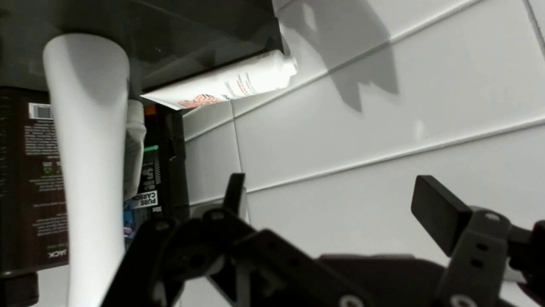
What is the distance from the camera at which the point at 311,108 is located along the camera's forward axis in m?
0.25

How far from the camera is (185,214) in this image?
0.31m

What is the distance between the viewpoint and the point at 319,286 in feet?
0.24

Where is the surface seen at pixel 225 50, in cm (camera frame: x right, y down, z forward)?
(-3.5, -7.6, 23.1)

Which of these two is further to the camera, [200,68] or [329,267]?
[200,68]

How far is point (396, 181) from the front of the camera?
20.8 cm

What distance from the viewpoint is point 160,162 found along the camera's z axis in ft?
0.98

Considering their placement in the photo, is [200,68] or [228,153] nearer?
[200,68]

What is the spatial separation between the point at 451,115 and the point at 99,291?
22.0cm

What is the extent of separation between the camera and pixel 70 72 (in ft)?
0.59

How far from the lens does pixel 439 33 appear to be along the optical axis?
195 millimetres

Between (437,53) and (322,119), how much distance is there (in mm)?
87

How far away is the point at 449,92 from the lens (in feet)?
0.63

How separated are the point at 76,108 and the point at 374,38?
197 millimetres

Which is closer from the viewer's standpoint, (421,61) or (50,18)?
(50,18)

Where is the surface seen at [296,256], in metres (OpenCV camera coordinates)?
(0.007, 0.029, 0.087)

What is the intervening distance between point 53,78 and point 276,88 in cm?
14.5

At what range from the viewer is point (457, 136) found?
0.616ft

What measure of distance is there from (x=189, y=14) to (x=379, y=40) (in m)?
0.13

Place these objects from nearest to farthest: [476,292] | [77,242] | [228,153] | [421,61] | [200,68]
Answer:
1. [476,292]
2. [77,242]
3. [421,61]
4. [200,68]
5. [228,153]

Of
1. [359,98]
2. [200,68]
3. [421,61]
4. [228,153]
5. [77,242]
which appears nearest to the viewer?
[77,242]

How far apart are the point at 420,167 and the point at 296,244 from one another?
113 mm

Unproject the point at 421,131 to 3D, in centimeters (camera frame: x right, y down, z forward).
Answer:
(9.5, -1.4, 20.1)
